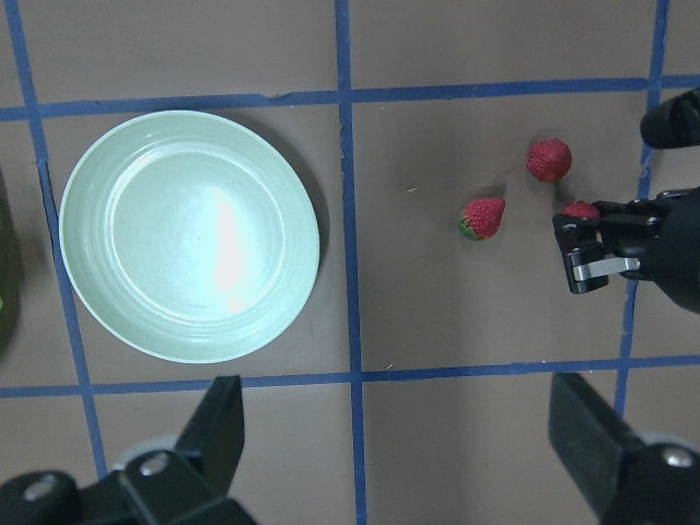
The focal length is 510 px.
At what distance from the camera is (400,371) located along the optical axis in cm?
45.9

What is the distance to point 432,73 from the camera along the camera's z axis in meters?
0.39

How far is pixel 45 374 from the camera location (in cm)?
45.2

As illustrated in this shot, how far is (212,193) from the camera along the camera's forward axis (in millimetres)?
406

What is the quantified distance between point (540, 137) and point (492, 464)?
0.30 metres

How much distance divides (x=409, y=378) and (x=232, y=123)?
26.4cm

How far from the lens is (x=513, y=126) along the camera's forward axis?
40.2 centimetres

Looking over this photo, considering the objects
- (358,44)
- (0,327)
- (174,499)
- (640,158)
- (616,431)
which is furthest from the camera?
(0,327)

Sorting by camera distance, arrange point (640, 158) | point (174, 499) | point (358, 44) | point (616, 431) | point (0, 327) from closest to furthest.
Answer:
point (174, 499) < point (616, 431) < point (358, 44) < point (640, 158) < point (0, 327)

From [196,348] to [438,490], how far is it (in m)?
0.27

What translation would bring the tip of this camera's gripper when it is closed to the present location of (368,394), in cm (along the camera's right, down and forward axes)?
(-0.3, 8.3, 30.6)

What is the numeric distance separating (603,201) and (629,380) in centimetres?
17.7

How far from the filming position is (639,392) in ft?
1.54

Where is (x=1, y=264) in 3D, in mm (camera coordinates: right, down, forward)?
(-297, 3, 424)

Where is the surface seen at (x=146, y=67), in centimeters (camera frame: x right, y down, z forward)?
(-16.0, -14.6, 38.5)

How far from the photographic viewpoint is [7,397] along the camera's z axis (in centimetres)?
45.8

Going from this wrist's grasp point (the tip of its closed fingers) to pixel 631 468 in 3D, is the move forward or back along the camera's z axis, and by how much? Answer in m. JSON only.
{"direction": "back", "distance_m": 0.055}

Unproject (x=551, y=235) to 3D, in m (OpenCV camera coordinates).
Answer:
(0.161, -0.021, 0.428)

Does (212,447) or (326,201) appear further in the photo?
(326,201)

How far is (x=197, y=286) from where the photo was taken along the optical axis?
1.398 ft

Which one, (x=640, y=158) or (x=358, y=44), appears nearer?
(x=358, y=44)

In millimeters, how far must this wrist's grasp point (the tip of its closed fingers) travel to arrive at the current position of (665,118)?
240

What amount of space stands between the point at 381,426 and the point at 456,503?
116mm

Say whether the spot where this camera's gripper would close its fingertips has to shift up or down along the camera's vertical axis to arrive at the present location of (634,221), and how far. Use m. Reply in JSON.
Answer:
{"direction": "up", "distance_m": 0.063}

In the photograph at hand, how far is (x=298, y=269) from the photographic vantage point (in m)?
0.42

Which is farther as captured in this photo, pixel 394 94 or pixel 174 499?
pixel 394 94

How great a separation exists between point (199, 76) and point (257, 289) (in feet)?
0.57
